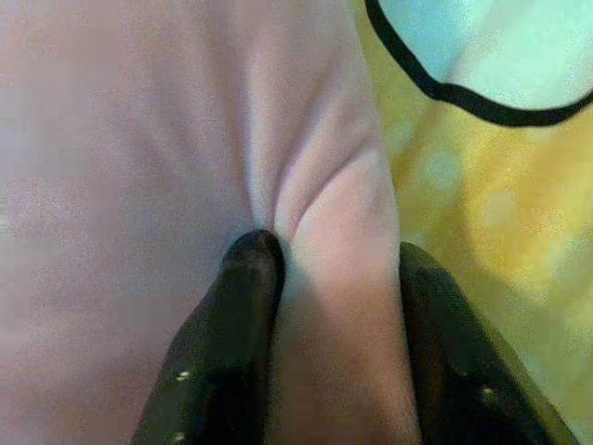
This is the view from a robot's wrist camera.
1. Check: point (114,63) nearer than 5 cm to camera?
no
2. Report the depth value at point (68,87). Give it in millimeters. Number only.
76
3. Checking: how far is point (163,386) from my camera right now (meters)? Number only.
0.062
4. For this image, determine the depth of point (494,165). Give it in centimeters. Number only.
11.2
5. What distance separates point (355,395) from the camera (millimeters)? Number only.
73
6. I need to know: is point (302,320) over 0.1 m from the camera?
no
